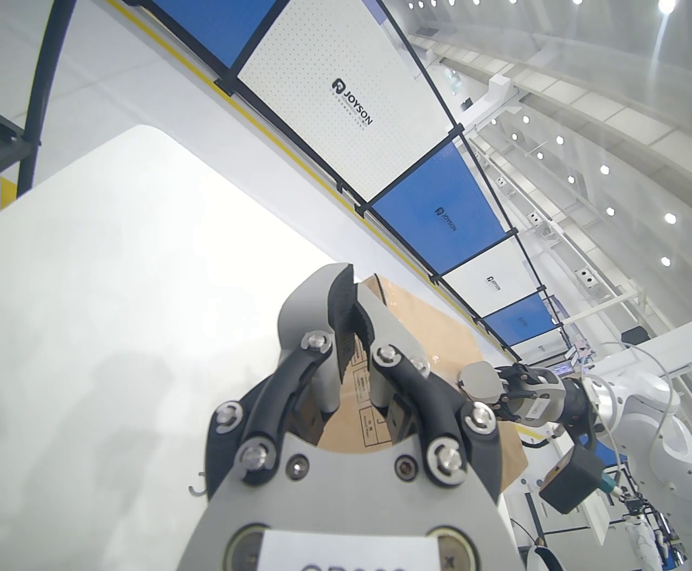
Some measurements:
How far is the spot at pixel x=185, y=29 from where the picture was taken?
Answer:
Approximately 155 centimetres
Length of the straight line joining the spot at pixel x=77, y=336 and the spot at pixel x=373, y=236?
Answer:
Approximately 255 centimetres
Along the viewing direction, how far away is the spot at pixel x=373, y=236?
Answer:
Approximately 265 centimetres
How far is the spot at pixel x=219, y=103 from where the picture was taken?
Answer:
Approximately 170 centimetres
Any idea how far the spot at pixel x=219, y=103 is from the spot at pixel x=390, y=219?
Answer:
Approximately 176 centimetres
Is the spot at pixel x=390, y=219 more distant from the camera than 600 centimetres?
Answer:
Nope
